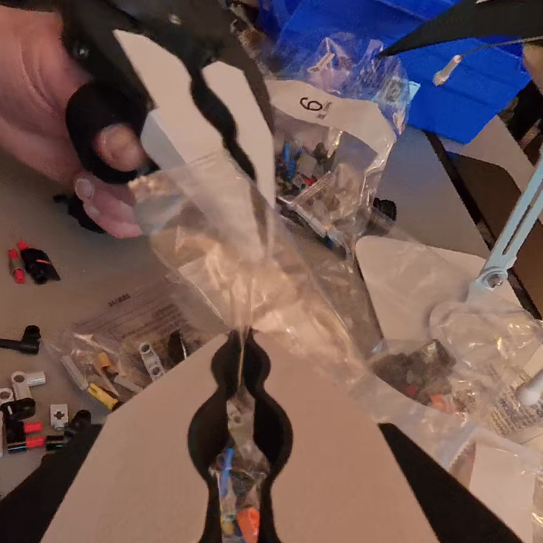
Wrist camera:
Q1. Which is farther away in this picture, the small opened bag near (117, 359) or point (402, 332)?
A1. point (402, 332)

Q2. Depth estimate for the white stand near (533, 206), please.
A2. about 38.6 cm

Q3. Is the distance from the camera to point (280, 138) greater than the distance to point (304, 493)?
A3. yes

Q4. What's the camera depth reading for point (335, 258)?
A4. about 39.7 cm

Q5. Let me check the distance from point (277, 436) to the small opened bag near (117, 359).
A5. about 18.4 cm

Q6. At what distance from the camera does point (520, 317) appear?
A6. about 35.8 cm

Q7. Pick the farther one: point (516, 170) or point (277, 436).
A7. point (516, 170)

